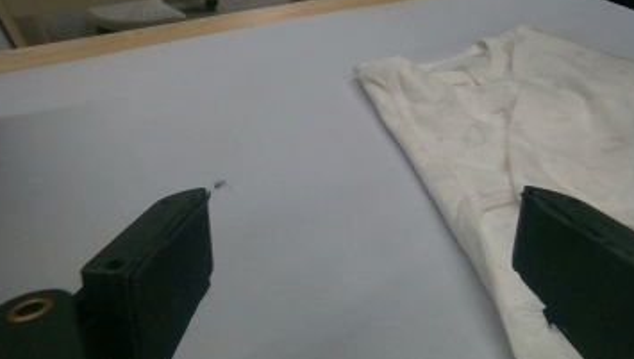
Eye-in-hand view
the garment at (568, 133) vs the point at (613, 188), which is further away -> The garment at (568, 133) sits farther back.
In terms of distance from the camera, does the point at (468, 227) exceed the point at (143, 172)? (Y/N) -> N
please estimate depth for the point at (161, 58)
No need to be exact. -> The point at (161, 58) sits about 12 inches away.
Looking at this photo, what's the depth of the point at (409, 222)? No need to be exact. -> Somewhere near 8 inches.
Could you tell me how far apart the point at (613, 188) and the point at (465, 340) really are? No need to be exact. -> roughly 5 inches
What's the straight distance from the garment at (568, 133) over to the point at (143, 172)? No need to be exact. -> Estimated: 10 inches.
What's the camera depth reading for the point at (465, 340)? No need to be exact. -> That's 6 inches.
